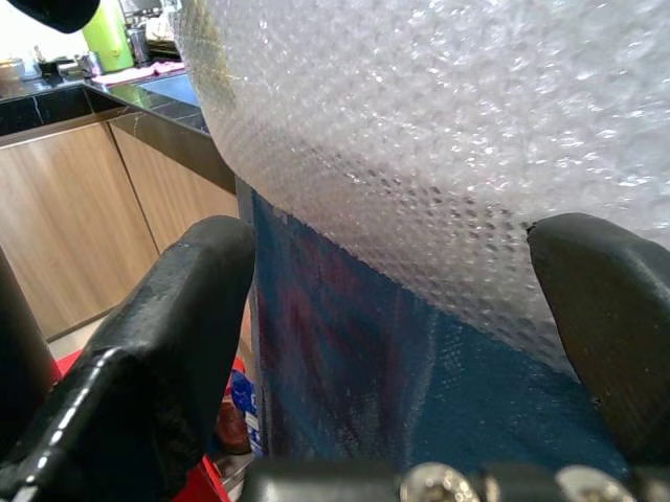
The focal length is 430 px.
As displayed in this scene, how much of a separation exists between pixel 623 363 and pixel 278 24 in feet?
0.525

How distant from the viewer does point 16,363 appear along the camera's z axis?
0.371 metres

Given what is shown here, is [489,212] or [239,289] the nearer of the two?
[239,289]

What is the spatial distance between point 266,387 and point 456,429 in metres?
0.280

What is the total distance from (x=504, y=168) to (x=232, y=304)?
0.086 meters

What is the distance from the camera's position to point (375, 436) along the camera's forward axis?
288 millimetres

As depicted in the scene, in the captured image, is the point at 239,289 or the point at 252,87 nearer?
the point at 239,289

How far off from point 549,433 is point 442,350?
0.054 meters

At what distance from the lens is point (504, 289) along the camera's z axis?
14.9 cm

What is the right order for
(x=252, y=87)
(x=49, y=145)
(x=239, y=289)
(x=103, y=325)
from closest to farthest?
1. (x=103, y=325)
2. (x=239, y=289)
3. (x=252, y=87)
4. (x=49, y=145)

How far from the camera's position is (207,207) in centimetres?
78.0

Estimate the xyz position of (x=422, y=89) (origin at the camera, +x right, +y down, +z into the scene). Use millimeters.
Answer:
(26, -47, 127)

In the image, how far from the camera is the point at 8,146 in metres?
1.031

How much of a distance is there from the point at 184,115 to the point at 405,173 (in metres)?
0.729

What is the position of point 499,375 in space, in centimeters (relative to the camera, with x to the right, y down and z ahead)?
(7.1, 5.7, 18.0)

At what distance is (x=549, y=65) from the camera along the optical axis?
3.82 inches

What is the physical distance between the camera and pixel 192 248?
73mm

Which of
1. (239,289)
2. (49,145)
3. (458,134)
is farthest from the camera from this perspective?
(49,145)

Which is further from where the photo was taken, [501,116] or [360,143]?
[360,143]

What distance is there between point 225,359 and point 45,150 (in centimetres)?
125.6

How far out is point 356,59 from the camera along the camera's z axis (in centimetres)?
14.1

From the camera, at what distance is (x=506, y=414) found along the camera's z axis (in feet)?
0.606

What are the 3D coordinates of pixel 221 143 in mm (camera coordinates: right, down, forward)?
(-80, -70, 294)
